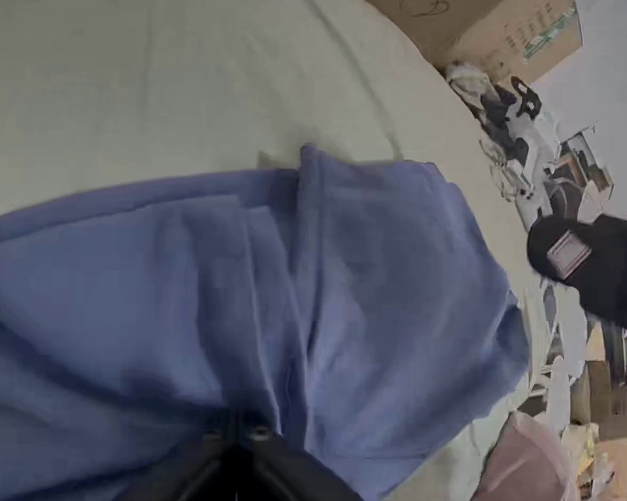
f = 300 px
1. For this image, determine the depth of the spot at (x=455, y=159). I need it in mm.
355 mm
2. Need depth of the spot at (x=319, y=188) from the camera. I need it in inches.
6.7 in
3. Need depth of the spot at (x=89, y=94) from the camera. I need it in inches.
4.6 in
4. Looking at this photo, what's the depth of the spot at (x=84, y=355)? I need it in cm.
7.7 cm
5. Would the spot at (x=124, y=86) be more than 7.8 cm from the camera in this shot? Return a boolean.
true
